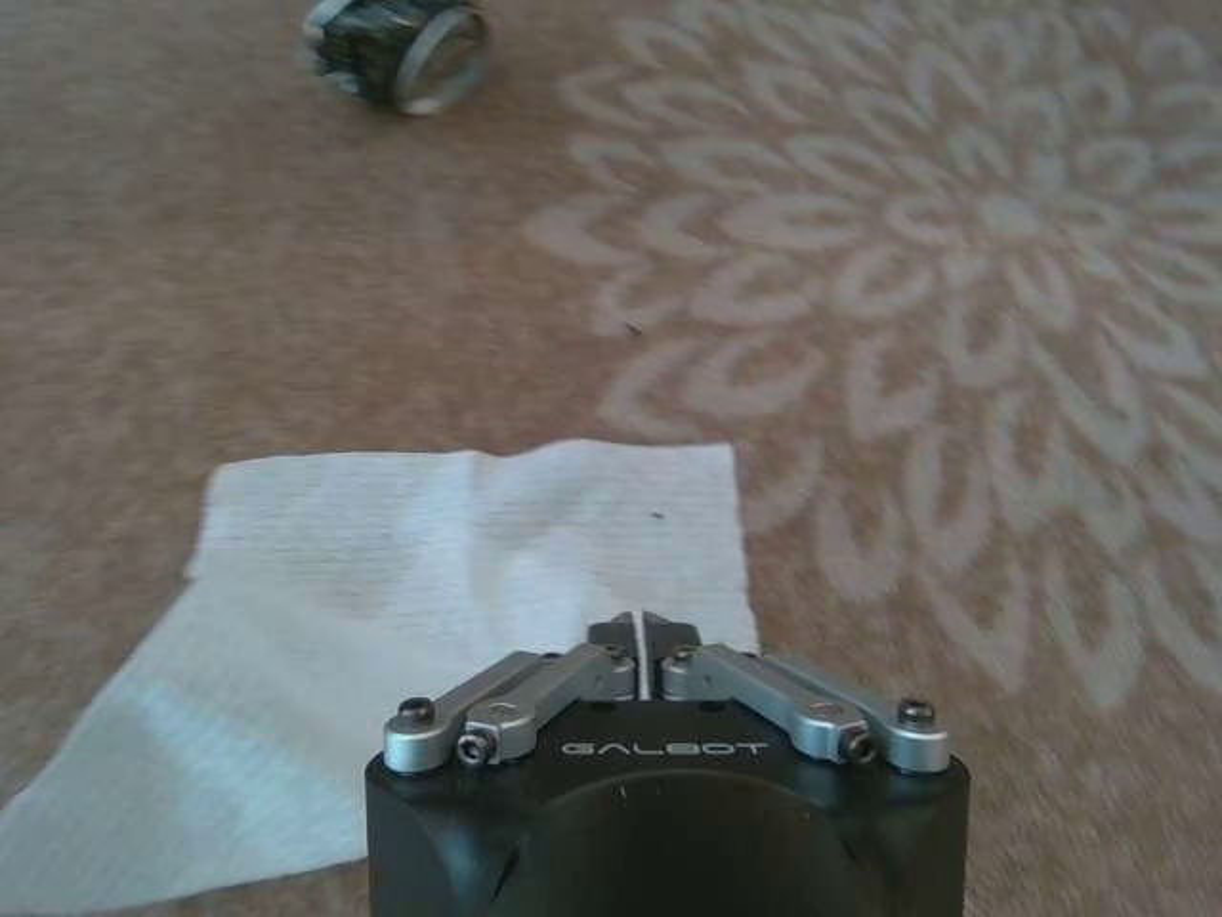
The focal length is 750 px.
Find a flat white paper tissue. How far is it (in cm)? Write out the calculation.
Location: (442, 612)
Opposite edges: (91, 703), (744, 572)
Size in the image = √((744 − 91)² + (703 − 572)²) = 666 px
Actual size ≈ 20.7 cm
Distance from the camera = focal length × actual size ÷ size in the image = 750 × 20.7 ÷ 666 = 23.3 cm
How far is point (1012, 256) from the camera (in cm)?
35.1
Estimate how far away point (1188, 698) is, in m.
0.257
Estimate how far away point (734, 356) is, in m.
0.309
